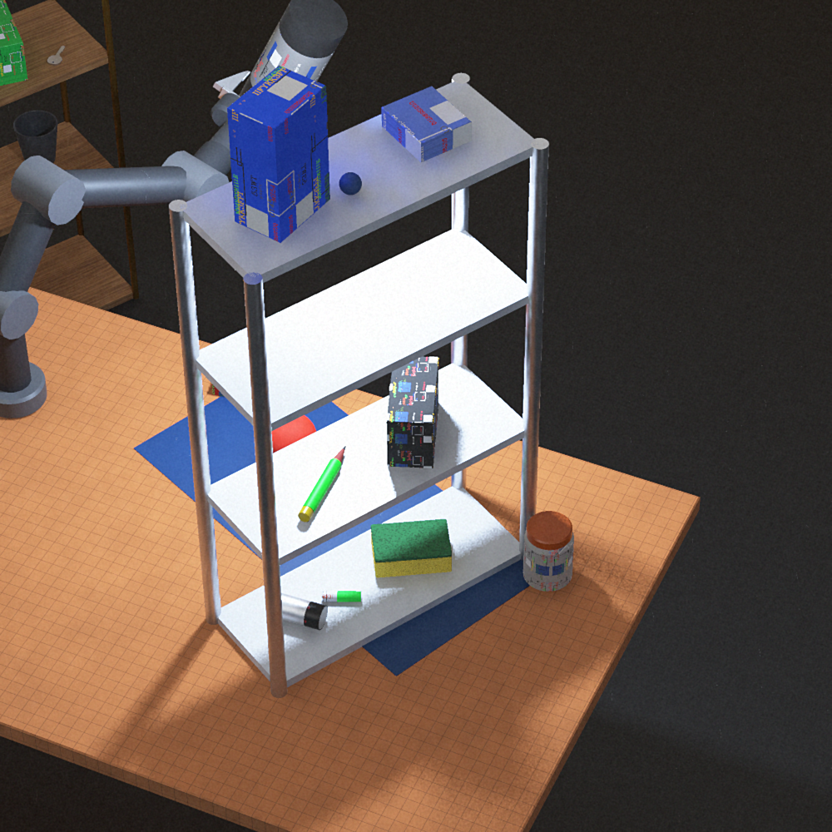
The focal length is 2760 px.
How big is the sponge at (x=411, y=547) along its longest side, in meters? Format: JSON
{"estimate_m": 0.10}

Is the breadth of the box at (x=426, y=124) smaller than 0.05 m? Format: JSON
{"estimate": false}

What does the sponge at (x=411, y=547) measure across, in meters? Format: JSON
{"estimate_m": 0.07}

